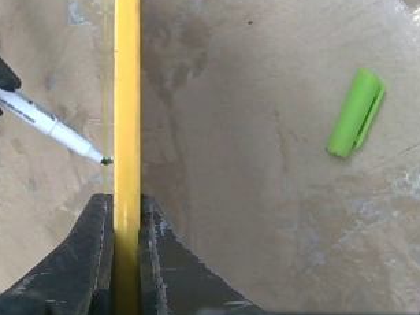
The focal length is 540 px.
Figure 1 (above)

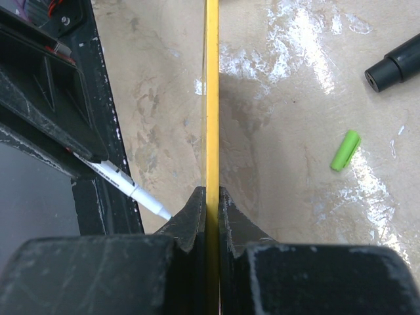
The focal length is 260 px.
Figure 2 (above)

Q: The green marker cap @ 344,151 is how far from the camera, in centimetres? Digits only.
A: 25.6
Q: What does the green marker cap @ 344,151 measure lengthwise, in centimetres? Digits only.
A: 4.3
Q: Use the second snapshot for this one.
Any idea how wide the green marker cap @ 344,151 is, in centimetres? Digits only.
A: 1.6
